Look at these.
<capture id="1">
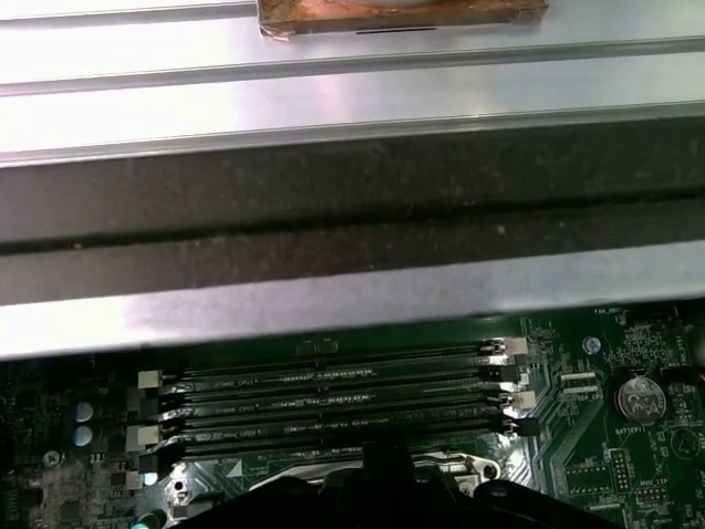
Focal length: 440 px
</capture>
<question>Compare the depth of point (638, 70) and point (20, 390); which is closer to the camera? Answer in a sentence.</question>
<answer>Point (638, 70) and point (20, 390) differ in depth, and the closer of them is point (20, 390).</answer>
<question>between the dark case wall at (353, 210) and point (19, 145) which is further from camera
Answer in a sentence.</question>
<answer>Between the dark case wall at (353, 210) and point (19, 145), the greater distance from the camera belongs to point (19, 145).</answer>
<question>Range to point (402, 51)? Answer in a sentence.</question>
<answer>Point (402, 51) is at a depth of 0.242 m.</answer>
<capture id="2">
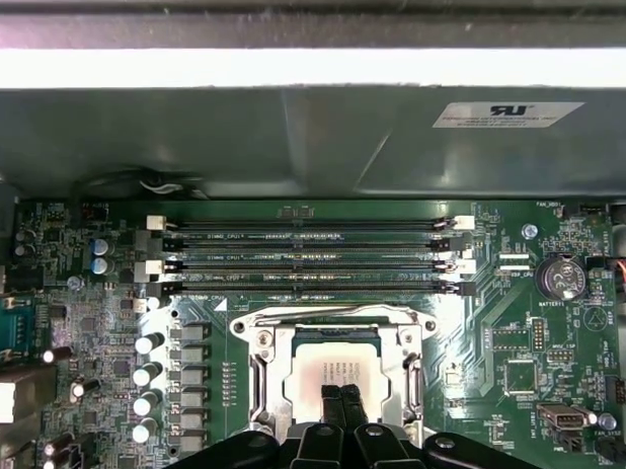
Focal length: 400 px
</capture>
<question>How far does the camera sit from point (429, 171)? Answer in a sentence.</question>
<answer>The depth of point (429, 171) is 0.159 m.</answer>
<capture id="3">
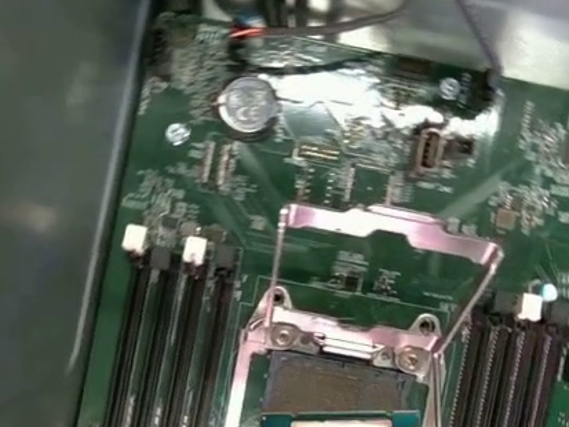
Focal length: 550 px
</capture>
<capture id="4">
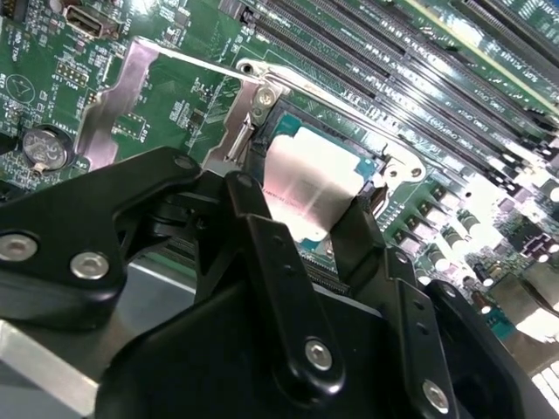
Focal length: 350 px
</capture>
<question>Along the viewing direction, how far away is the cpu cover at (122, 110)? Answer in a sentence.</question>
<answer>The camera's distance to the cpu cover at (122, 110) comes out to 0.107 m.</answer>
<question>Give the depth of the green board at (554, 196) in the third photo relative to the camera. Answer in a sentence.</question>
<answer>The camera's distance to the green board at (554, 196) in the third photo comes out to 0.199 m.</answer>
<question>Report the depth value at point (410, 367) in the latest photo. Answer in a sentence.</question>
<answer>From the lens, point (410, 367) in the latest photo is about 0.073 m away.</answer>
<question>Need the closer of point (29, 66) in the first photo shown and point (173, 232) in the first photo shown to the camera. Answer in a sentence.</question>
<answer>Between point (29, 66) in the first photo shown and point (173, 232) in the first photo shown, the lens is nearest to point (173, 232) in the first photo shown.</answer>
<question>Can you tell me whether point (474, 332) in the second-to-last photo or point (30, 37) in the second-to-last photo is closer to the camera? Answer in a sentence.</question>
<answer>In the comparison between point (474, 332) in the second-to-last photo and point (30, 37) in the second-to-last photo, the closer to the camera is point (30, 37) in the second-to-last photo.</answer>
